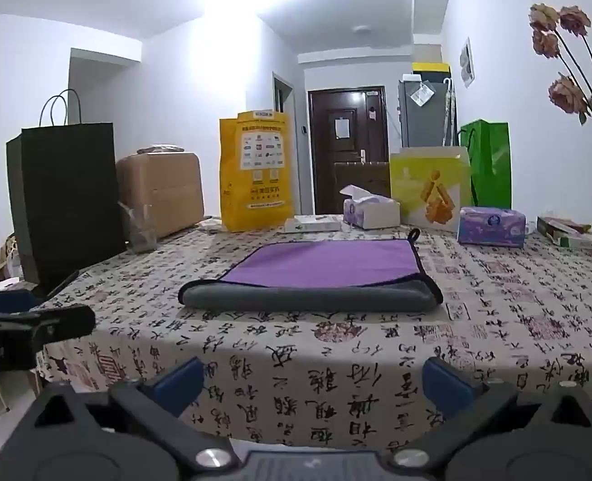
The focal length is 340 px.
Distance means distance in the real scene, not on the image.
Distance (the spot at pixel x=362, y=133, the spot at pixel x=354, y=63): 1.13 m
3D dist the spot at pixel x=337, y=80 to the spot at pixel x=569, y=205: 4.53 m
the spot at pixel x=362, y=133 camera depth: 4.83 m
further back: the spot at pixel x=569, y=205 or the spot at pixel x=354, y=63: the spot at pixel x=354, y=63
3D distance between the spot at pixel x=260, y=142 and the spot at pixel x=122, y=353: 0.61 m
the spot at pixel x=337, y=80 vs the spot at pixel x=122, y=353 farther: the spot at pixel x=337, y=80
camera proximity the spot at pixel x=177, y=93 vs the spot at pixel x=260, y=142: the spot at pixel x=260, y=142
